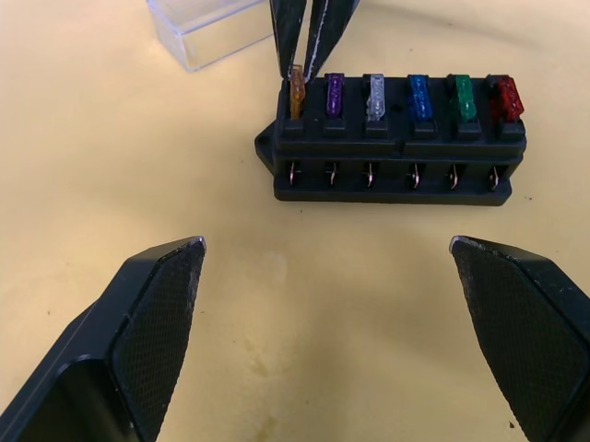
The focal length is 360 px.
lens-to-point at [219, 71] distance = 20.0 centimeters.
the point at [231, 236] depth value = 15.1 centimeters.
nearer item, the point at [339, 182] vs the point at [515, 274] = The point at [515, 274].
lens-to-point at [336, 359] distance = 12.4 centimeters.
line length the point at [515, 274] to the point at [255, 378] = 8.8 centimeters.
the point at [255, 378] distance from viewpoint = 12.3 centimeters.
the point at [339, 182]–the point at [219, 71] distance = 10.4 centimeters.
